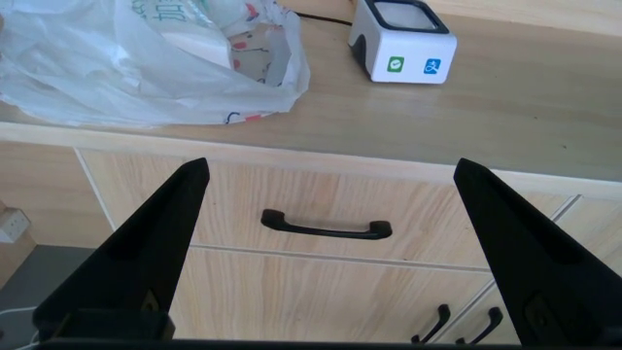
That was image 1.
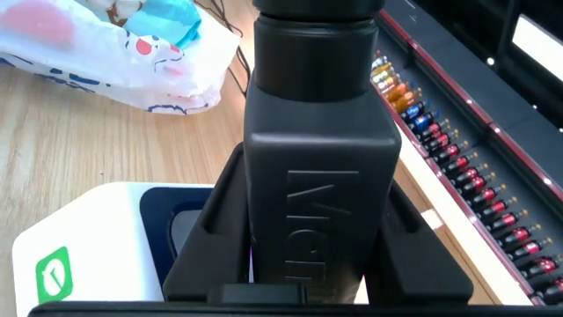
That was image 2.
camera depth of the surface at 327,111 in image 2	68 millimetres
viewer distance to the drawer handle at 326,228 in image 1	293 millimetres
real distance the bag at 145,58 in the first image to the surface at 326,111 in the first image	150 millimetres
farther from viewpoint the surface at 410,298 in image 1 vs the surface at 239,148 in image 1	The surface at 410,298 in image 1
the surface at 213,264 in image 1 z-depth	335 millimetres
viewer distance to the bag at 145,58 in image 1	220 millimetres
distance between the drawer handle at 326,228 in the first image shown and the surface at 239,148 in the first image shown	110 millimetres
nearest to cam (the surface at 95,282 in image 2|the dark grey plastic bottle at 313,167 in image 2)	The dark grey plastic bottle at 313,167 in image 2
